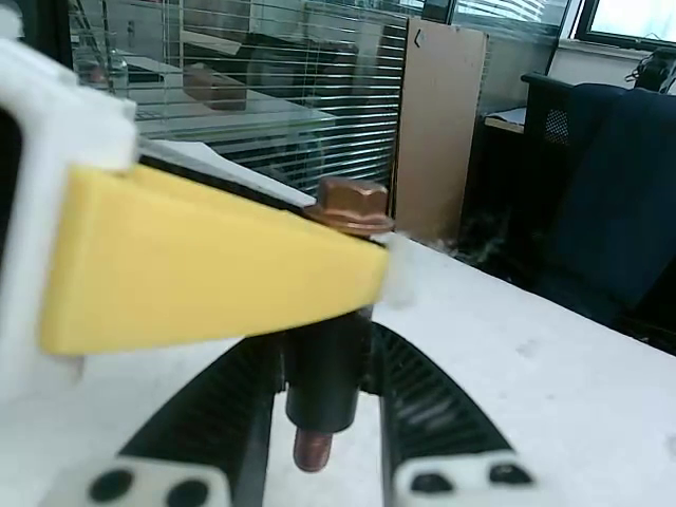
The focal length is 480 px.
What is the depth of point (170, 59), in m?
0.676
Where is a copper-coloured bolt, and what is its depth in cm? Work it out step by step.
Position in the image: (351, 206)
Opposite edges: (346, 233), (355, 179)
Apparent span = √((355 − 346)² + (233 − 179)²) = 55 px
Actual span ≈ 1.3 cm
Depth = focal length × actual span / apparent span = 480 × 1.3 / 55 = 11.3 cm
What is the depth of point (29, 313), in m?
0.060
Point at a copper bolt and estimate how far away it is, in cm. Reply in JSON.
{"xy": [313, 444], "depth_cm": 13.1}
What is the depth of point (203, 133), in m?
0.745
